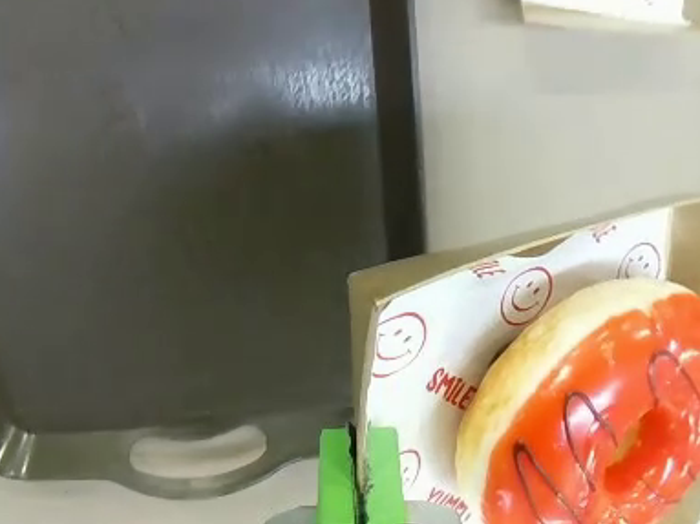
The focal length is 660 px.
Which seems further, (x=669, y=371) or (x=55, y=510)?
(x=55, y=510)

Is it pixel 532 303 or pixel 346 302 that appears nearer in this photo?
pixel 532 303

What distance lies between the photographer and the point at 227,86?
33.6 centimetres

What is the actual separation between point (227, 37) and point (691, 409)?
0.278m

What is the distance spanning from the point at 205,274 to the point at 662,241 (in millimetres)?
254

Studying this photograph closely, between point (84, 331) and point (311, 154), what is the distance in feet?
0.544

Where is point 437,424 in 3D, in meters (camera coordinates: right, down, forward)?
(0.022, 0.041, 0.164)

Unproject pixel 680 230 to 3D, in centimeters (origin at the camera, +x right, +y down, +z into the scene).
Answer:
(9.5, -0.9, 17.4)

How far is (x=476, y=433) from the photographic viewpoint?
0.516ft

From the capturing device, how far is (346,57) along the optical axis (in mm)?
339

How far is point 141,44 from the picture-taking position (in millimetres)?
323

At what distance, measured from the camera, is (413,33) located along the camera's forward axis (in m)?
0.317

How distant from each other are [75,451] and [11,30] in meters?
0.250

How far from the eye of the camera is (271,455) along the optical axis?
0.382m

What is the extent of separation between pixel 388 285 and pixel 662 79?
0.321 m

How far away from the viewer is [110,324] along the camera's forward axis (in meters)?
0.364

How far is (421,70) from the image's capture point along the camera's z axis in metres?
0.352

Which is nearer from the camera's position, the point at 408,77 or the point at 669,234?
the point at 669,234

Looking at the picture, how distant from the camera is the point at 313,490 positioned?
1.353 ft

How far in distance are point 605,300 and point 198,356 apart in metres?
0.272

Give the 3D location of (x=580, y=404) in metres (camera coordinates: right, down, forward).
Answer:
(0.055, 0.034, 0.150)
